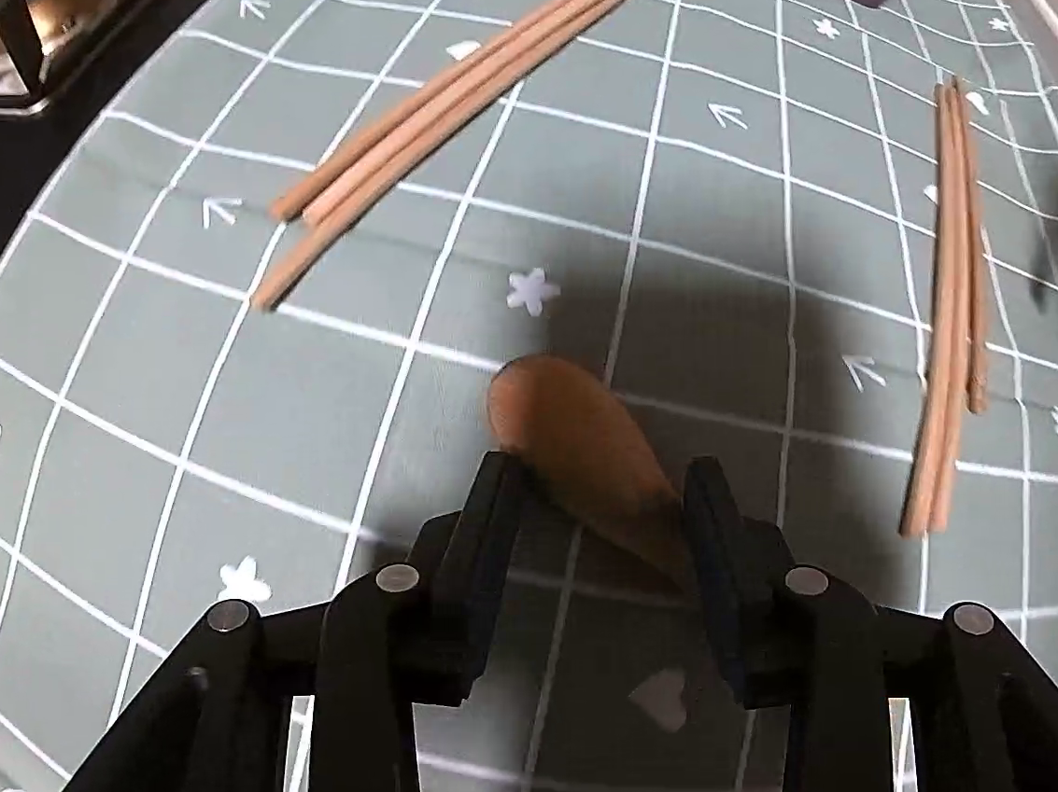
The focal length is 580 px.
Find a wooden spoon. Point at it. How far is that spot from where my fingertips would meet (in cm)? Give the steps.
Where the fingertips would meet: at (597, 469), depth ≈ 13.1 cm
Wooden spoon: at (551, 411), depth ≈ 12.1 cm
Ahead = object depth - fingertip depth = 12.1 - 13.1 = -1.0 cm
Right of the fingertips ≈ -1.0 cm
Down from the fingertips ≈ -1.5 cm
Total distance = √(ahead² + right² + down²) = √((-1.0)² + (-1.0)² + (-1.5)²) = 2.1 cm
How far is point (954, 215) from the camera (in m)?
0.197
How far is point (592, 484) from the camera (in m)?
0.116
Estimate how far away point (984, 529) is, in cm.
14.2
